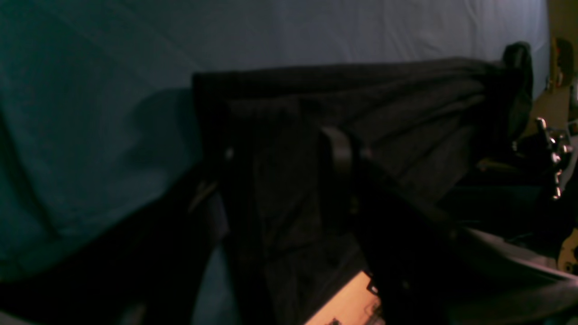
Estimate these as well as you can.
- Seen from the camera, which is farther off, pixel (x=112, y=70) or pixel (x=507, y=20)? Use a full sentence.
- In this photo, of pixel (x=112, y=70) and pixel (x=507, y=20), the more distant one is pixel (x=507, y=20).
- Which is further off, pixel (x=114, y=73) or pixel (x=478, y=81)? Use a full sentence.
- Of pixel (x=114, y=73) and pixel (x=478, y=81), the one sitting further away is pixel (x=478, y=81).
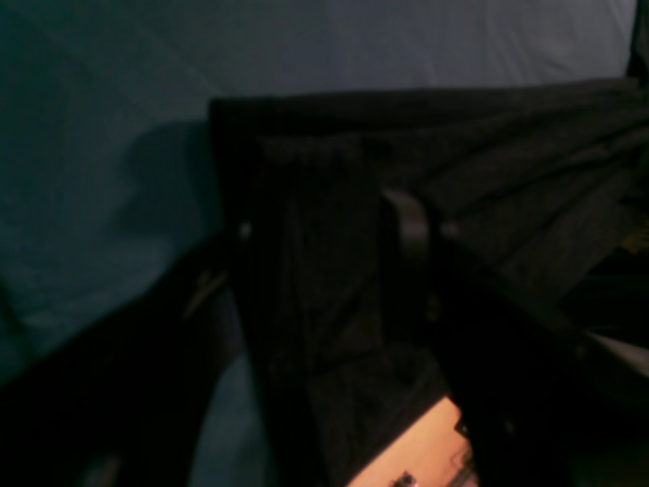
- Seen from the camera, which is farther off, pixel (x=439, y=128) or pixel (x=585, y=56)? Use a full sentence.
- In this photo, of pixel (x=439, y=128) and pixel (x=585, y=56), the more distant one is pixel (x=585, y=56).
- Which is further off, pixel (x=144, y=111) or pixel (x=407, y=28)? Use a full sentence.
- Of pixel (x=144, y=111) and pixel (x=407, y=28), the one sitting further away is pixel (x=407, y=28).
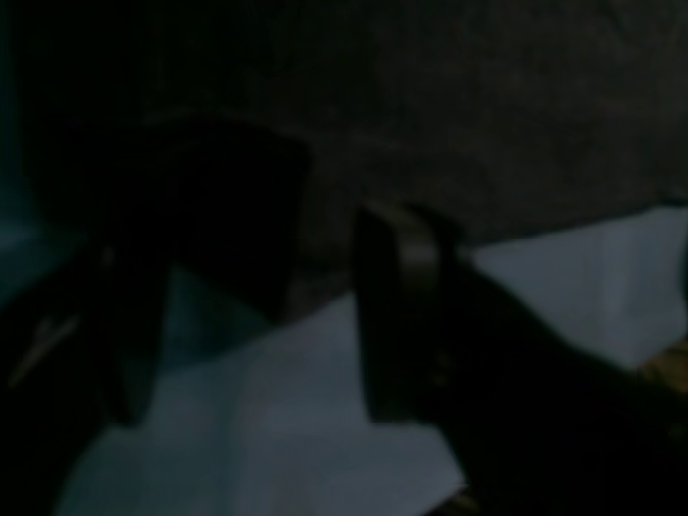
- Seen from the camera, which is farther off, pixel (x=367, y=152) or pixel (x=226, y=323)? Use a full sentence.
- In this photo, of pixel (x=367, y=152) and pixel (x=226, y=323), the more distant one is pixel (x=367, y=152).
- Which is further off, pixel (x=372, y=147) or pixel (x=614, y=39)? Use a full sentence.
- Of pixel (x=372, y=147) and pixel (x=614, y=39), the one sitting further away is pixel (x=614, y=39).
